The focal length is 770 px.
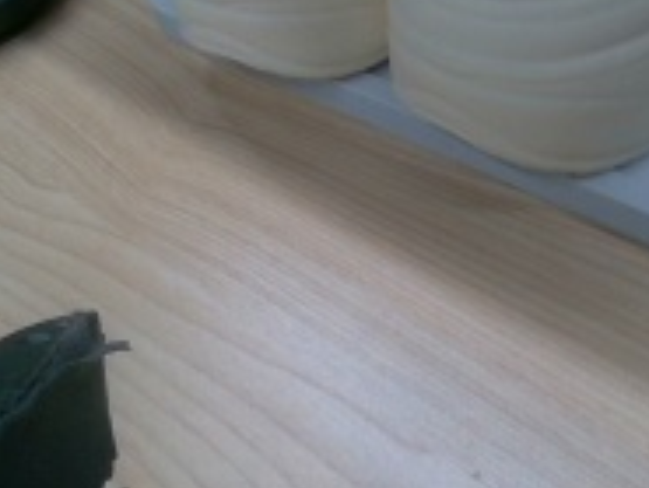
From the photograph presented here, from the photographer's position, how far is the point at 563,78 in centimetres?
18.2

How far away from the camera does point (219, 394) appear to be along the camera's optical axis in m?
0.203

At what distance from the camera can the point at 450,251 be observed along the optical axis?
21.7 cm

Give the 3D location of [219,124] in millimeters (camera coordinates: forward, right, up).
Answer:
(268, -36, 40)

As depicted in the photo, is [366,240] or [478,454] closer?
[478,454]

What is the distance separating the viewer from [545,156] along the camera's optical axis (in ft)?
0.651

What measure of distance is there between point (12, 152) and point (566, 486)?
21.9 cm

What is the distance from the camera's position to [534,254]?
211 mm

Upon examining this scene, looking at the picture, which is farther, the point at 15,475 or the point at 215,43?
the point at 215,43

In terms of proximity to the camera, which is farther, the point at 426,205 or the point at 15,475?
the point at 426,205

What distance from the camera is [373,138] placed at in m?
0.249

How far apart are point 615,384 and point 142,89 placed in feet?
0.642

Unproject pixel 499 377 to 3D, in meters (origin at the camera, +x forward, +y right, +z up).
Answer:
(0.190, 0.045, -0.034)

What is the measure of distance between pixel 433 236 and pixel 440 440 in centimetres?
6.3

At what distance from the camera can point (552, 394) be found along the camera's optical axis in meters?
0.184

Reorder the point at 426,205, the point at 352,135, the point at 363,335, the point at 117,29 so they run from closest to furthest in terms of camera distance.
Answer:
the point at 363,335, the point at 426,205, the point at 352,135, the point at 117,29

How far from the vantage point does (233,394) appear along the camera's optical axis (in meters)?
0.202

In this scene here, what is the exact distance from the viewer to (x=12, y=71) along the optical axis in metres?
0.310

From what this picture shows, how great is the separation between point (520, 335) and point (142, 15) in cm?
20.7

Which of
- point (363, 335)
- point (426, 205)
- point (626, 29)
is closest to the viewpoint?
point (626, 29)

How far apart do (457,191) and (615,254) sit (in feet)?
0.163

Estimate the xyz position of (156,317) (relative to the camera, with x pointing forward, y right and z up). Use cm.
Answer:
(22.3, -4.9, -2.2)

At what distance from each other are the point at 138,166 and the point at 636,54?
0.160 metres
